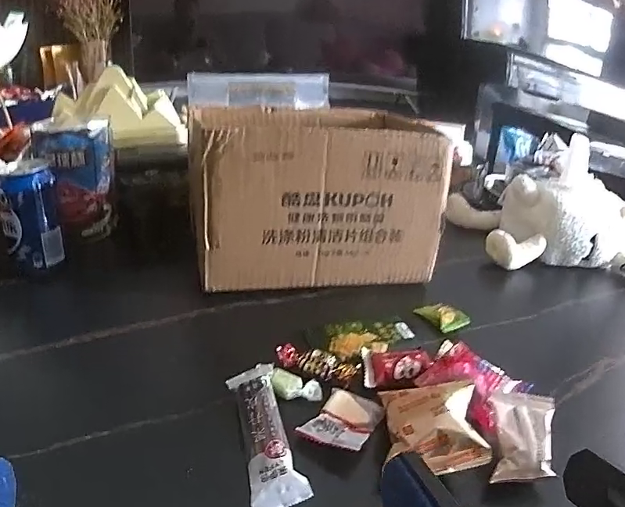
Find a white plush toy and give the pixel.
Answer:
[564,223]

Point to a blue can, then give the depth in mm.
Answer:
(30,223), 403 mm

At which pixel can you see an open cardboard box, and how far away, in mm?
(317, 199), 411 mm

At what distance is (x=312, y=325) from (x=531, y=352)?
20.7 centimetres

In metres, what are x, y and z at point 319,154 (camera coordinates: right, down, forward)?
(0.008, -0.082, 0.393)

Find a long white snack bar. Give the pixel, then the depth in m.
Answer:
(267, 437), 0.264 m

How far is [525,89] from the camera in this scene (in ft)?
5.341

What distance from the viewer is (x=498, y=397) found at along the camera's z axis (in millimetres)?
304

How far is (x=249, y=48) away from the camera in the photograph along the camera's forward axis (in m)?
1.719

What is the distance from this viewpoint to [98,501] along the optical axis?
21.9cm

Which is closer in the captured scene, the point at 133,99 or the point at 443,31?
the point at 133,99

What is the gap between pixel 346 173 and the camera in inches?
16.05

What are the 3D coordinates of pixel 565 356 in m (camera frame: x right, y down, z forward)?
(0.247, 0.086, 0.408)

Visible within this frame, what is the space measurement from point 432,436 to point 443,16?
76.90 inches

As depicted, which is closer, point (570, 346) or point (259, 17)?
point (570, 346)

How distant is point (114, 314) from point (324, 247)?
194mm

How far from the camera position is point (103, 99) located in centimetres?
56.9

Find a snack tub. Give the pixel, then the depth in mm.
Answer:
[79, 180], 471 mm

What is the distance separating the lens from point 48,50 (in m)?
1.469

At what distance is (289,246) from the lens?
42.3 centimetres

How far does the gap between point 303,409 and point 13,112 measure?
4.908 feet

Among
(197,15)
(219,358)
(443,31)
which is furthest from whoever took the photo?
(443,31)
